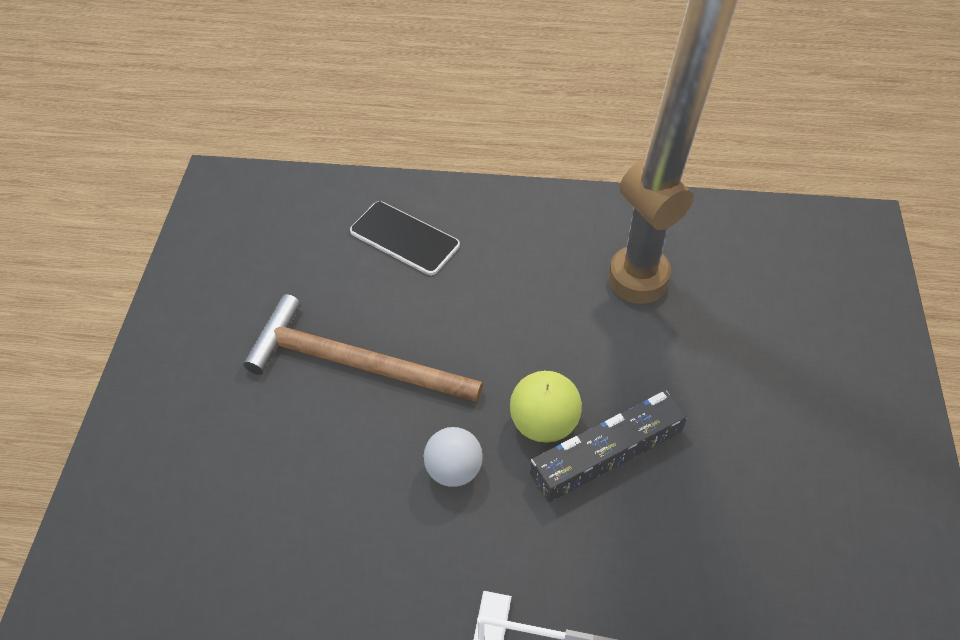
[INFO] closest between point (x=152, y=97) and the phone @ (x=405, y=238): phone @ (x=405, y=238)
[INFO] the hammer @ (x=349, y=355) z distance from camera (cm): 113
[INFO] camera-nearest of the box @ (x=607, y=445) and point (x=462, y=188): box @ (x=607, y=445)
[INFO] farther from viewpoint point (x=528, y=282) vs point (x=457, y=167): point (x=457, y=167)
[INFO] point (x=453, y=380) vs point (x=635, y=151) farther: point (x=635, y=151)
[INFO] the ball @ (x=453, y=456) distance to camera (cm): 100
